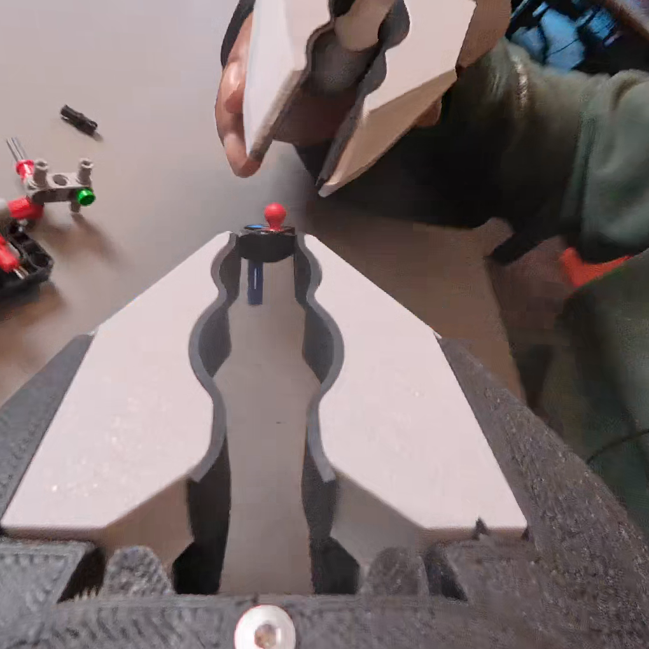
The camera is separated from the point at [492, 383] by 0.09 meters.
The estimated depth of the blue pin at pixel [255, 282] from the camera is 0.15 meters.
The distance from the camera to the point at [266, 120] is 0.13 meters.
The estimated depth of the red ball pin at pixel [274, 210] from the camera is 0.14 meters.
In this photo, of the point at [167, 511] and the point at [288, 270], the more distant one is the point at [288, 270].
The distance from the camera to the point at [503, 100] is 0.31 meters.
The depth of the point at [578, 104] is 0.37 meters.
Seen from the camera, the point at [573, 83] lies at a depth of 0.37 meters.
